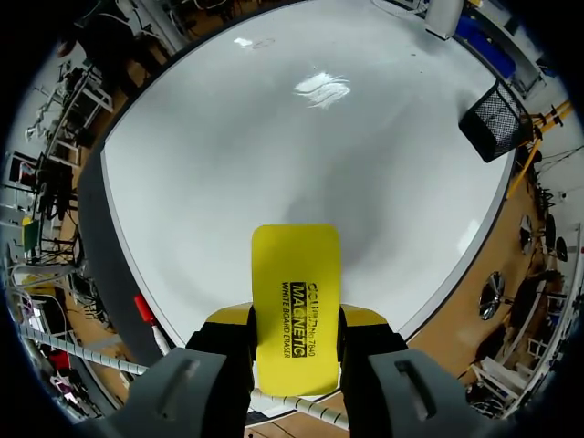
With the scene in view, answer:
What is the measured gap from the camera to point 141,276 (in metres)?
0.19

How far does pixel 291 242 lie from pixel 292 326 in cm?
4.6

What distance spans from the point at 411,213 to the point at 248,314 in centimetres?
17.0

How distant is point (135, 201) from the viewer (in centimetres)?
20.1

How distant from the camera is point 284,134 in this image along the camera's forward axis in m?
0.19

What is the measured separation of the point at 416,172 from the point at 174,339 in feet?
1.14

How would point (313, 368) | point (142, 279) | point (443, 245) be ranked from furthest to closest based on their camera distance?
point (142, 279) > point (443, 245) > point (313, 368)

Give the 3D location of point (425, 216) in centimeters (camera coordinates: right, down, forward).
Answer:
(13.3, -0.7, 16.6)

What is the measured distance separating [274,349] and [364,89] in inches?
10.72

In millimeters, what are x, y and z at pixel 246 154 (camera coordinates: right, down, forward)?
(-53, -72, 189)

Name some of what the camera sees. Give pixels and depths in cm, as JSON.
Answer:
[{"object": "yellow eraser", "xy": [294, 265], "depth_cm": 10.0}]

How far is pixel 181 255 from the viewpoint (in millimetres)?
185

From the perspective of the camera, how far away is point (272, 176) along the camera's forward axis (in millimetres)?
184

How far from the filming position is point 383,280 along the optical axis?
0.540ft

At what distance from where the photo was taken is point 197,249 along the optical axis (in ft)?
0.60

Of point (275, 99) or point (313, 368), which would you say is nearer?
point (313, 368)

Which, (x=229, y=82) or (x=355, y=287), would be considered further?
(x=229, y=82)

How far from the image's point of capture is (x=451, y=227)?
162 mm
